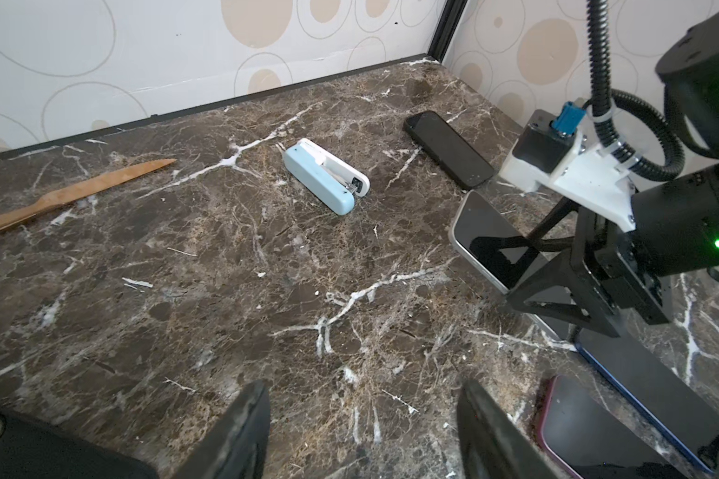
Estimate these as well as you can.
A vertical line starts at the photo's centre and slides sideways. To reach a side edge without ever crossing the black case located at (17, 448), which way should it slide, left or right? right
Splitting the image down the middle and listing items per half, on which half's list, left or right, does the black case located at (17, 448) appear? left
